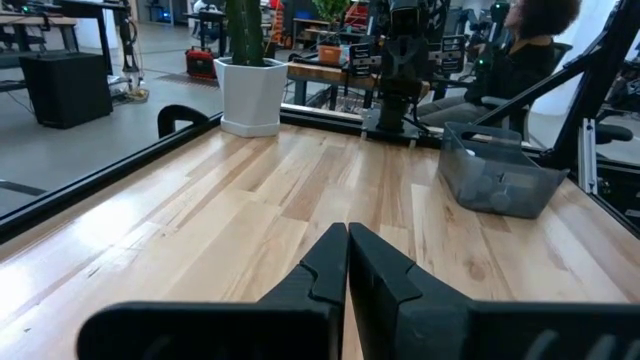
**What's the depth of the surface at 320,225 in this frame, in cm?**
41.0

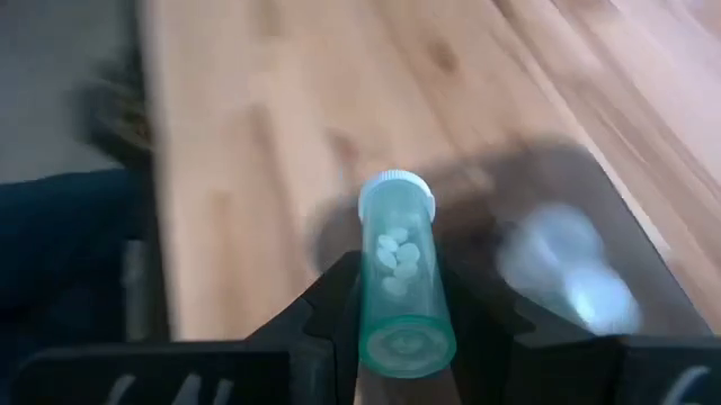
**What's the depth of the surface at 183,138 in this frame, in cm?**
30.8

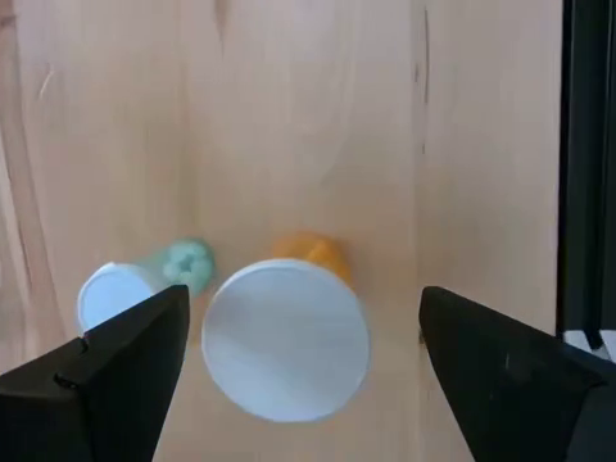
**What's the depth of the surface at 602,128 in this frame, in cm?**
15.9

